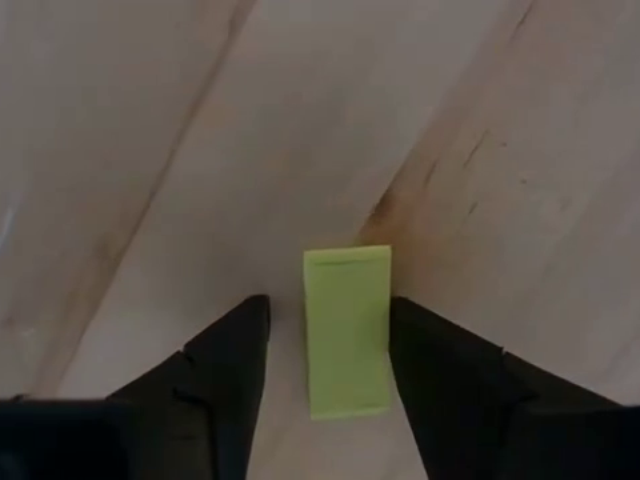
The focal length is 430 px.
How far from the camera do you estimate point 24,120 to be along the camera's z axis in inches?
3.39

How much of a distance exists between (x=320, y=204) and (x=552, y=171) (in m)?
0.054

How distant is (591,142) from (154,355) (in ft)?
0.377

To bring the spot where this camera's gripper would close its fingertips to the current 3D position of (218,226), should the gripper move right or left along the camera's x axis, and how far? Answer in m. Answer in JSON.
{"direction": "left", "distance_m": 0.026}

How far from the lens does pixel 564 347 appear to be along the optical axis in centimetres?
11.7

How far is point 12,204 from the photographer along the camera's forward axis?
91mm

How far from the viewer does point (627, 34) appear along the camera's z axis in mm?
94

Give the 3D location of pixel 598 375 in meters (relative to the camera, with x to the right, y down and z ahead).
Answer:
(0.075, 0.037, 0.121)

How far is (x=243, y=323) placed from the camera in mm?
86

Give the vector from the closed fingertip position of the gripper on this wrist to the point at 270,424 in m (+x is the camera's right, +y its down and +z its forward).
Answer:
(-0.017, 0.030, 0.005)

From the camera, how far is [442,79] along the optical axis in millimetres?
93

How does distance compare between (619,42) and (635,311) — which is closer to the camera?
(619,42)

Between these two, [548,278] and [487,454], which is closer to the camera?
[487,454]

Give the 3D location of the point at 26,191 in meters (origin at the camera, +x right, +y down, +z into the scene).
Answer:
(-0.065, -0.011, 0.090)

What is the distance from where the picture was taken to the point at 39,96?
85mm

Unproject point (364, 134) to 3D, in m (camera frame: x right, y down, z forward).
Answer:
(0.010, -0.023, 0.095)

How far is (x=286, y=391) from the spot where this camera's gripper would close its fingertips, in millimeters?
23

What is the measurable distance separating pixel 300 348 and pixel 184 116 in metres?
0.062

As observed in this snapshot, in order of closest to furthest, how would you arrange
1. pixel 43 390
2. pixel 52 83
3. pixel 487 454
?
pixel 487 454 < pixel 52 83 < pixel 43 390

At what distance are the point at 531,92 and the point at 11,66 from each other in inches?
4.28

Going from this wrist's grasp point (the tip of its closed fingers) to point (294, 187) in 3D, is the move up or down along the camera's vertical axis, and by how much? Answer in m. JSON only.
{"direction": "up", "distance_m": 0.032}

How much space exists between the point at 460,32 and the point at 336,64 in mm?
26

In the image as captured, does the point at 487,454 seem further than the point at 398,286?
No

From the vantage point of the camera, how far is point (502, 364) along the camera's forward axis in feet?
0.232

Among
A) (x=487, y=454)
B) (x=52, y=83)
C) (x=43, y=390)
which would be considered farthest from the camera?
(x=43, y=390)

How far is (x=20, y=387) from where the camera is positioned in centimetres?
10.4

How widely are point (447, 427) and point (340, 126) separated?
2.46 inches
